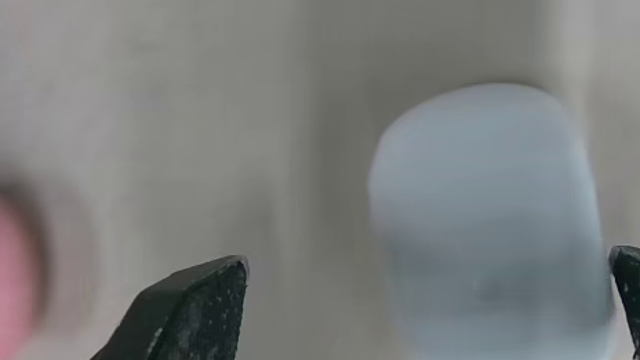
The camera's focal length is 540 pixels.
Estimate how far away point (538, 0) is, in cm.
11.1
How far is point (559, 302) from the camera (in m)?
0.101
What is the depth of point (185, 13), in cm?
12.8
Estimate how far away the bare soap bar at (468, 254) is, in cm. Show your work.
Actual size ≈ 4.4 cm
Edges: (385, 271), (598, 228)
Apparent size = √((598 − 385)² + (271 − 228)²) = 217 px
Depth = focal length × actual size ÷ apparent size = 540 × 4.4 ÷ 217 = 10.9 cm
